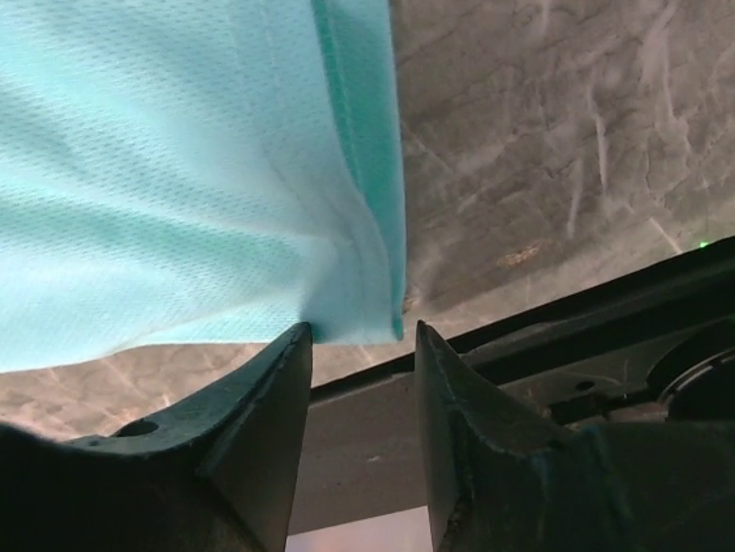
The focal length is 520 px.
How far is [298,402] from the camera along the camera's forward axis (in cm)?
12.8

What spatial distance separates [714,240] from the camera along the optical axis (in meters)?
0.13

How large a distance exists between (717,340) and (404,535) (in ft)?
0.77

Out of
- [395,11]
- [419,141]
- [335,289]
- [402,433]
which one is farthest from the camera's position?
[402,433]

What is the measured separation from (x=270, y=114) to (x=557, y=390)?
132 mm

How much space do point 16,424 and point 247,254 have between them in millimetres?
153

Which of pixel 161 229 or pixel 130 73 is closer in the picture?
pixel 130 73

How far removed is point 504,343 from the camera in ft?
0.55

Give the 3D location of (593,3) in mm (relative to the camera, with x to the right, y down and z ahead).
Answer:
(40, -48, 89)

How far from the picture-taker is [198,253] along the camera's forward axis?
130 mm

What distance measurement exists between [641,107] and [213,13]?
0.280 feet

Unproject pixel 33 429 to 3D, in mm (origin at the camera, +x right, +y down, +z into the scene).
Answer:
(-138, 64, 214)

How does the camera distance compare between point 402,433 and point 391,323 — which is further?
point 402,433

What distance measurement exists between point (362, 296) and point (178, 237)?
50 mm

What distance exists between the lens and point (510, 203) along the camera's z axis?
0.404 ft

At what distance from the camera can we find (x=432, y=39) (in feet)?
0.31

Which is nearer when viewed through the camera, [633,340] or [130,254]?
[130,254]

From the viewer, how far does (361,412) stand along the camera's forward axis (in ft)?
0.65

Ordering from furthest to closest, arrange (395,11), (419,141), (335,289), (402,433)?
1. (402,433)
2. (335,289)
3. (419,141)
4. (395,11)

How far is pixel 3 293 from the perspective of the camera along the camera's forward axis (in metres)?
0.14

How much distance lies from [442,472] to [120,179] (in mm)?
88

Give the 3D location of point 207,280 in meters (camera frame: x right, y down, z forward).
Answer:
(-0.042, 0.001, 0.136)

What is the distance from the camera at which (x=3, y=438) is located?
0.04 meters
